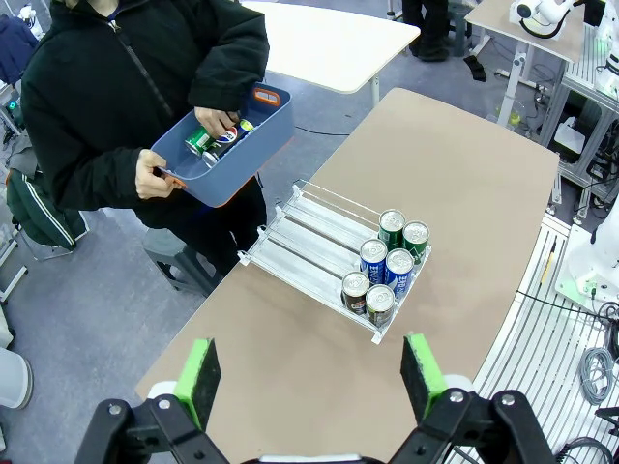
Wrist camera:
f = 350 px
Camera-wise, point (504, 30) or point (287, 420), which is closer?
point (287, 420)
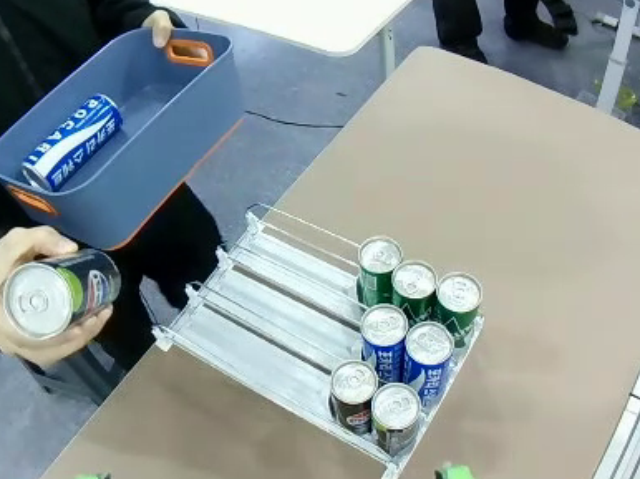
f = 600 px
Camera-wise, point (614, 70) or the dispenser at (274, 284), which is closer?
dispenser at (274, 284)
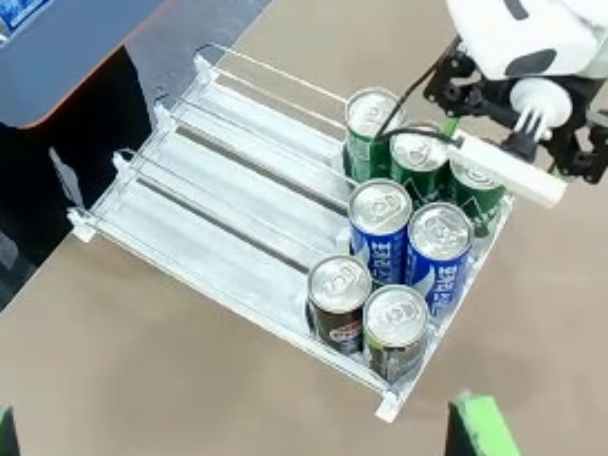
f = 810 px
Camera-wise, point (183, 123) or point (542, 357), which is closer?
point (542, 357)
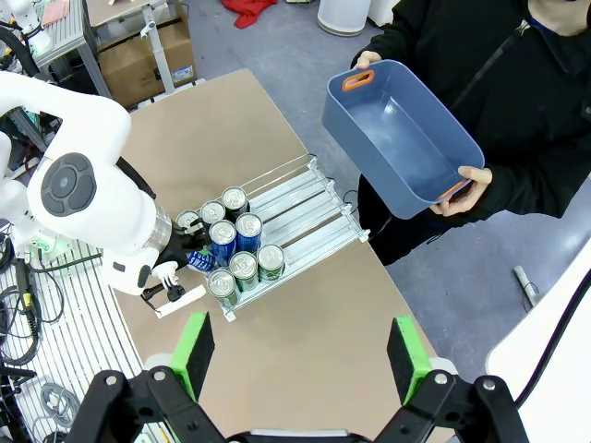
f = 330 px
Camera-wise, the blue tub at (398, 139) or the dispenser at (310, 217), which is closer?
blue tub
